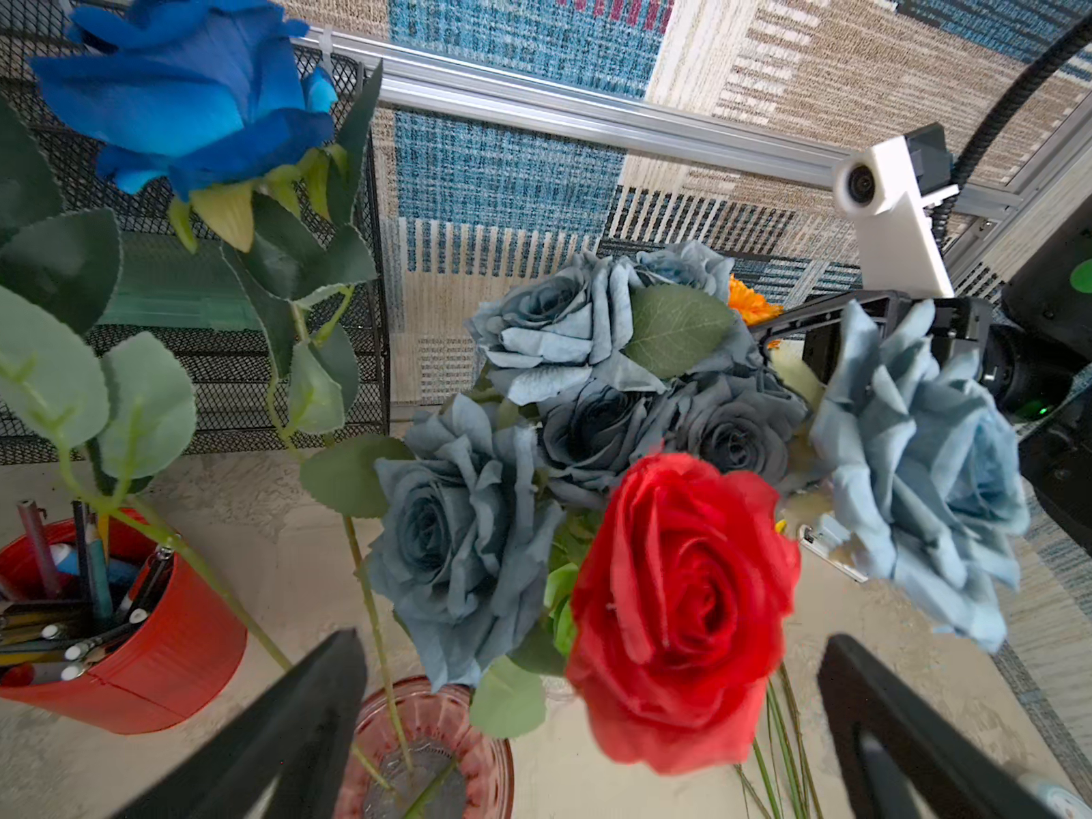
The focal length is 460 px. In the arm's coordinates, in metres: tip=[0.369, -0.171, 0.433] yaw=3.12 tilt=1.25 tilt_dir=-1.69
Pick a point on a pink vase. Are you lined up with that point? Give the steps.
Pink vase: at (474, 794)
Spot straight below the gripper: (574, 695)
Error right in the image ≈ -0.010 m
Error up in the image ≈ -0.001 m
Image right, in the arm's axes = (cos(yaw), sin(yaw)) = (cos(3.12), sin(3.12)) = (-1.000, 0.022)
Image up, in the arm's axes = (-sin(yaw), cos(yaw)) = (-0.022, -1.000)
Move = error right * image right + error up * image up = -0.010 * (-1.000, 0.022) + (-0.001) * (-0.022, -1.000) = (0.010, 0.001) m
New position = tip + move = (0.369, -0.171) + (0.010, 0.001) = (0.379, -0.170) m
Length of the move = sqrt(0.010^2 + 0.001^2) = 0.010 m
Lined up (within 0.02 m)? 0.010 < 0.02, so yes
